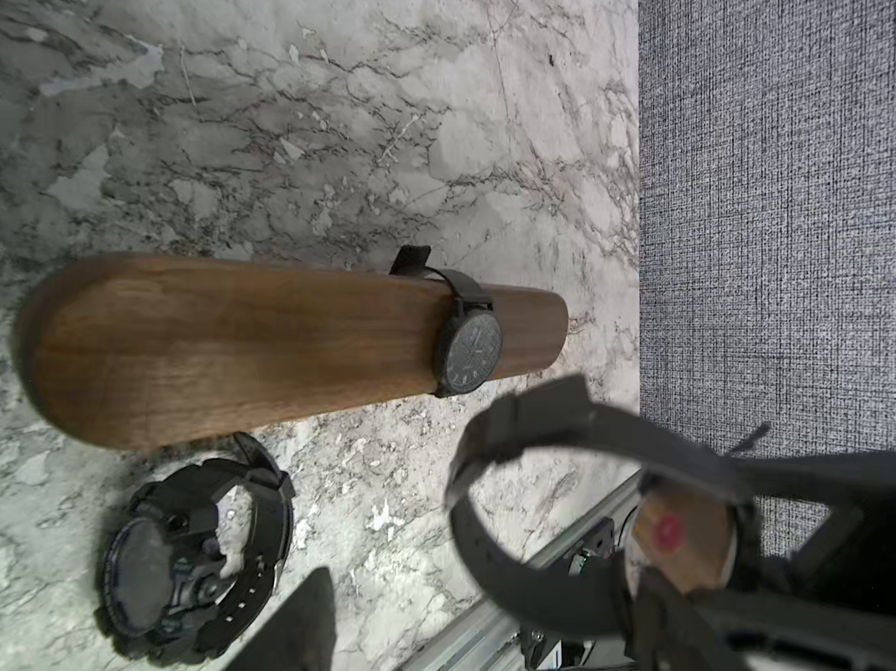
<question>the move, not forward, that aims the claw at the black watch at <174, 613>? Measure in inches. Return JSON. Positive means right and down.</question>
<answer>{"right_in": -4.0, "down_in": 2.1}</answer>
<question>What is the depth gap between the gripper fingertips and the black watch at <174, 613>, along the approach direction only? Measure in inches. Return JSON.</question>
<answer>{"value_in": 1.2}</answer>
